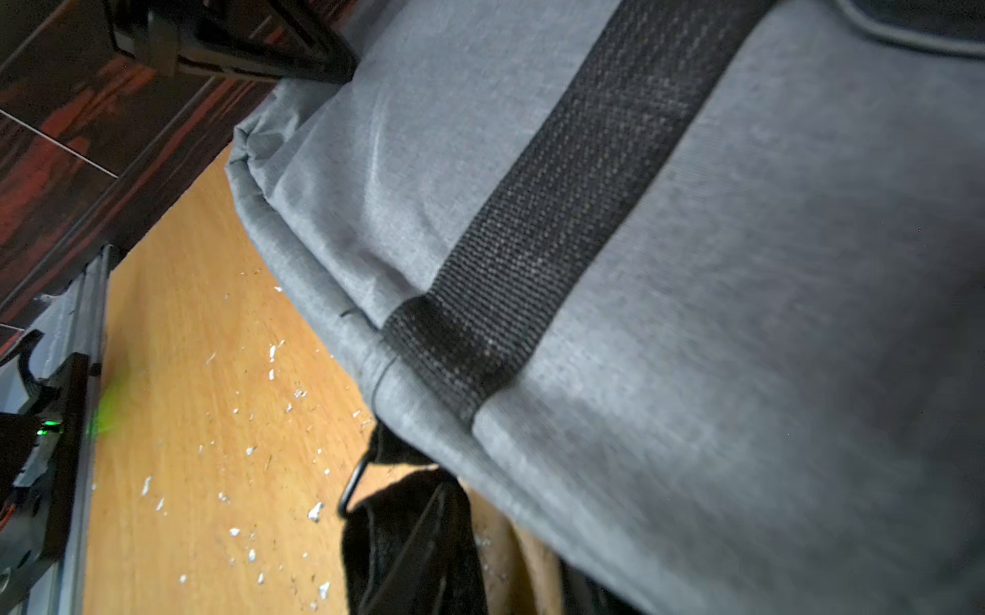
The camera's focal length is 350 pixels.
finger alignment to the black shoulder strap seen at (x=590, y=157) = Right: 24 millimeters and up: 80 millimeters.
the black shoulder strap seen at (x=590, y=157) forward offset from the gripper tips along the gripper's axis = 32 millimeters.
